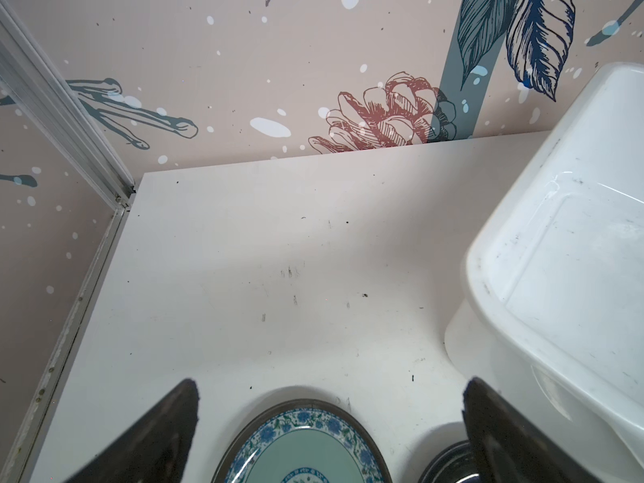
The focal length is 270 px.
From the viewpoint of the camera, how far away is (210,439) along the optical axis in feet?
0.840

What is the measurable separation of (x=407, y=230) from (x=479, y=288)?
0.217 meters

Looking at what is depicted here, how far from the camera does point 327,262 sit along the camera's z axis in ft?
1.162

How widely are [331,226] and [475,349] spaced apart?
22.7 cm

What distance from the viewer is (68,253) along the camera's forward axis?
388mm

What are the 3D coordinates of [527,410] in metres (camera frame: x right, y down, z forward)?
(0.163, 0.124, 0.212)

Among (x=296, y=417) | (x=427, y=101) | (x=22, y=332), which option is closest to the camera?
(x=296, y=417)

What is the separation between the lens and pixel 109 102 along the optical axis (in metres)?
0.388

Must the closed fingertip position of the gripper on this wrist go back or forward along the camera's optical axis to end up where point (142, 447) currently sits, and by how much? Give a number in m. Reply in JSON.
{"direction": "back", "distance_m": 0.025}

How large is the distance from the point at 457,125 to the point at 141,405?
58.4cm

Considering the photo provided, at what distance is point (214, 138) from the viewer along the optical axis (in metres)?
0.447

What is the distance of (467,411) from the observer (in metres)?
0.093

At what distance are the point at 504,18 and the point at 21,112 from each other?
25.47 inches

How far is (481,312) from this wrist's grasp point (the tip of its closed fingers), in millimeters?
115

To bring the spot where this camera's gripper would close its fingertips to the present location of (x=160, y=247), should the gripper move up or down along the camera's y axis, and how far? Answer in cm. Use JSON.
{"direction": "up", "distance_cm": 4.2}

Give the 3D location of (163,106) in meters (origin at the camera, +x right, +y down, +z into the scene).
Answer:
(-0.232, -0.187, 0.401)

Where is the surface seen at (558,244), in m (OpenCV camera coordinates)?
(0.314, 0.004, 0.350)

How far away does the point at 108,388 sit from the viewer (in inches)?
11.16

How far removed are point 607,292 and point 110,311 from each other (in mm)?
587

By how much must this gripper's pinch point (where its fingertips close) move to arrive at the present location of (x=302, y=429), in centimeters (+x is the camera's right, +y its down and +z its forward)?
(-1.9, 11.1, 15.6)

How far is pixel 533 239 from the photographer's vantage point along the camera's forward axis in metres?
0.355

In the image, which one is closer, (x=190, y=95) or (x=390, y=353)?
(x=390, y=353)

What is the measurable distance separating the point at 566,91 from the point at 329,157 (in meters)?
0.430

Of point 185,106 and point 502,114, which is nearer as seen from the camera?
point 185,106

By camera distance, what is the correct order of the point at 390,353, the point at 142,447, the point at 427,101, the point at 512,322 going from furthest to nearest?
the point at 427,101
the point at 390,353
the point at 512,322
the point at 142,447

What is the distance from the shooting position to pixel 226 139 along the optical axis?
17.77 inches
